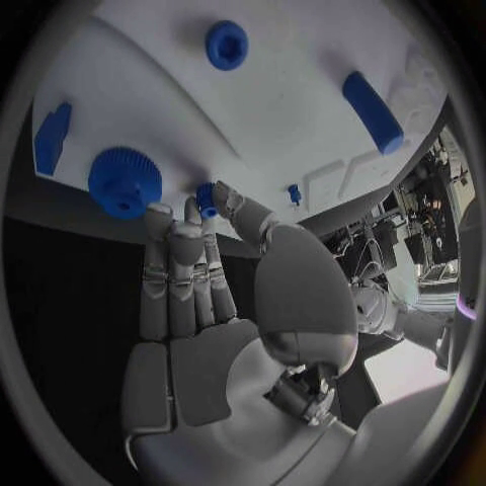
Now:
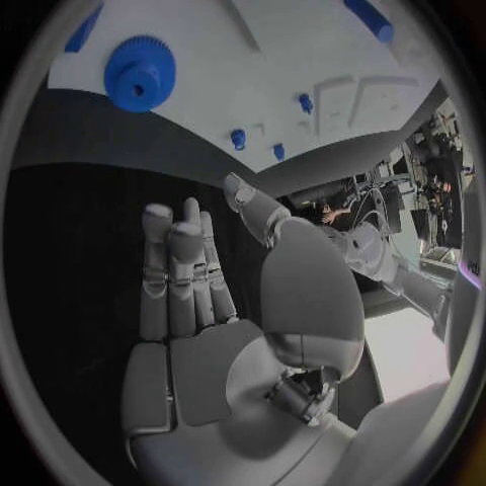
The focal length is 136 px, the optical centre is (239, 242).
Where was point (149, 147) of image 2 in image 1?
[140, 231]
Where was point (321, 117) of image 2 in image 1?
[310, 199]
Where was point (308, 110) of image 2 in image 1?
[296, 202]
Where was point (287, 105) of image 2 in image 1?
[275, 195]
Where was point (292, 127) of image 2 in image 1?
[281, 209]
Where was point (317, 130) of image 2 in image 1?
[306, 207]
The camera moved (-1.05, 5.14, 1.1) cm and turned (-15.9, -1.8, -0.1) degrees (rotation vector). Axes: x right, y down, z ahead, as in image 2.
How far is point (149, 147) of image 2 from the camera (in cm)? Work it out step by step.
Same point in image 1: (140, 231)
Lens distortion: too large to triangulate
Depth ~ 15.8 cm
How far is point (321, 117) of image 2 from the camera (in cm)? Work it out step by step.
Same point in image 1: (310, 199)
Lens distortion: too large to triangulate
Depth ~ 15.2 cm
